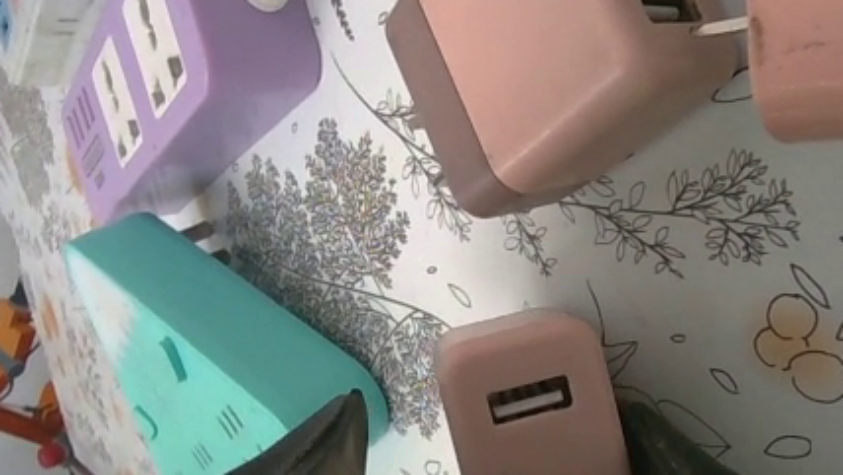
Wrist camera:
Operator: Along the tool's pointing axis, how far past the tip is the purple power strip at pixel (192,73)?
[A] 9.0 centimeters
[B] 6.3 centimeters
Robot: [A] 9.0 centimeters
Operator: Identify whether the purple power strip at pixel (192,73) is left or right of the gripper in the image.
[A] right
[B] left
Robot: [B] left
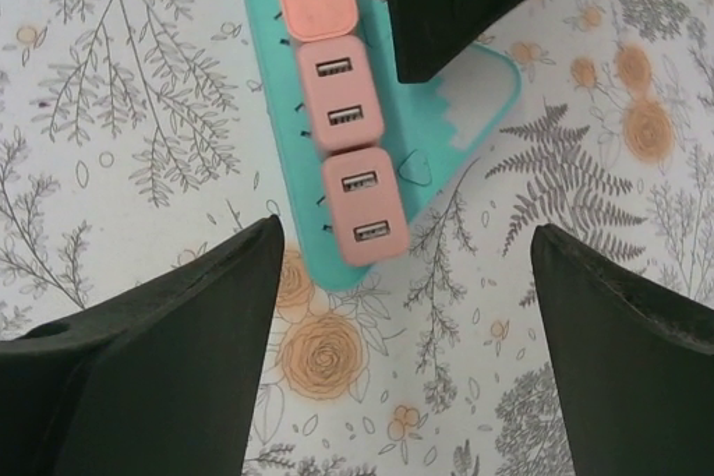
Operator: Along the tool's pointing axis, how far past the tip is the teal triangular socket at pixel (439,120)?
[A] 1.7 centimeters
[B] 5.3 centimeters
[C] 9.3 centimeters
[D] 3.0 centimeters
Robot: [C] 9.3 centimeters
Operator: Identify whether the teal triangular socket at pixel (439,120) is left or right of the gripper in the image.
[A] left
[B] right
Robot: [B] right
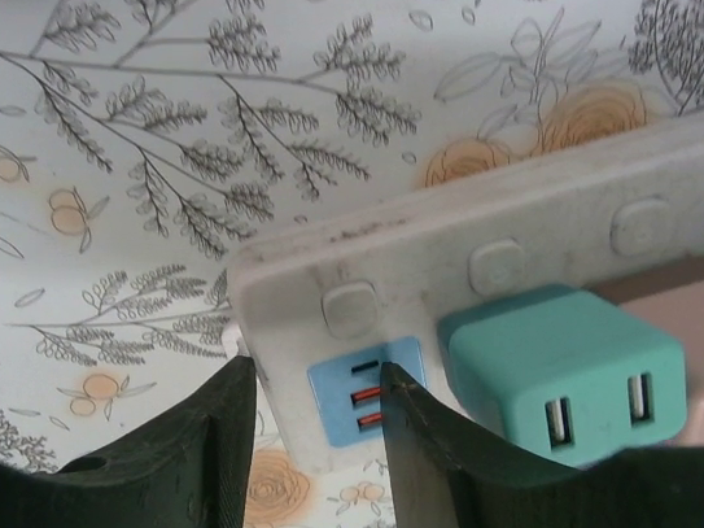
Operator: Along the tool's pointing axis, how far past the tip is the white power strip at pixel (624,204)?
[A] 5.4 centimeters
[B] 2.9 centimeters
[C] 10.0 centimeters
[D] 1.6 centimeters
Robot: [B] 2.9 centimeters
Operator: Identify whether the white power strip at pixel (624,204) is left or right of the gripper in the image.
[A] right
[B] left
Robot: [A] right
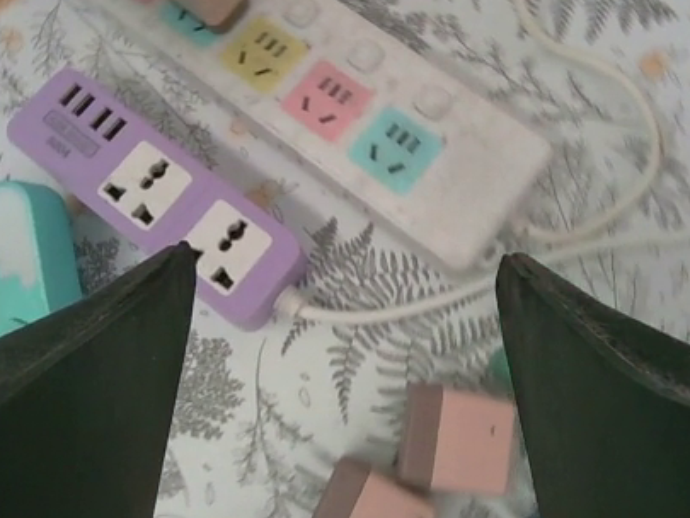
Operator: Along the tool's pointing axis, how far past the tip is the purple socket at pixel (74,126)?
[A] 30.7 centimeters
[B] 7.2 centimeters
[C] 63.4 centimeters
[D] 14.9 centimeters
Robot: [D] 14.9 centimeters
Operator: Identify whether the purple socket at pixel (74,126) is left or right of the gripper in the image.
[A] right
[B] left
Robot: [B] left
